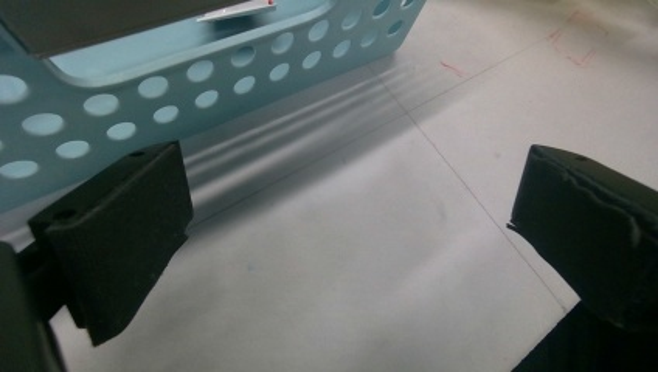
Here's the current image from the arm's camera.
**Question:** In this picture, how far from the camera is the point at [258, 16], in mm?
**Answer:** 167 mm

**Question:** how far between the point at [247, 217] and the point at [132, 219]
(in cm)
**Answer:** 6.6 cm

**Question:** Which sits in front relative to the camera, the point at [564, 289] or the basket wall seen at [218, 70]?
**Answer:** the basket wall seen at [218, 70]

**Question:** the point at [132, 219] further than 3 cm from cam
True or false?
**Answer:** true

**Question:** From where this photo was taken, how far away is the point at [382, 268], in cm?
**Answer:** 13.2 cm

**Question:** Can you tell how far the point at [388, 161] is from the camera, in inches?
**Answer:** 5.9 in

